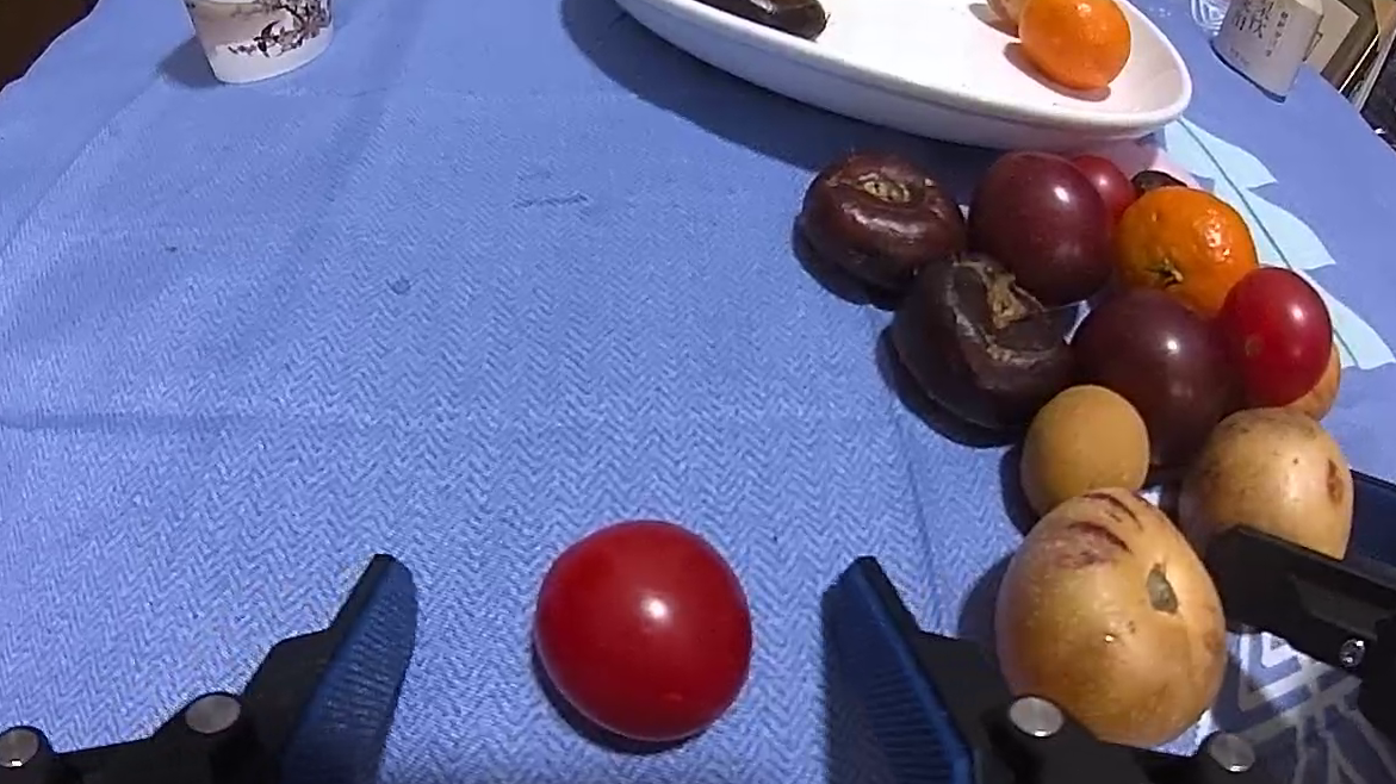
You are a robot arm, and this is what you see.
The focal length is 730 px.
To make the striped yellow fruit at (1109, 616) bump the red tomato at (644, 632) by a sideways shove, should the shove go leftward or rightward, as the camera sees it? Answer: leftward
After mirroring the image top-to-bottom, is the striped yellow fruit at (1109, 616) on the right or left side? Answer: right
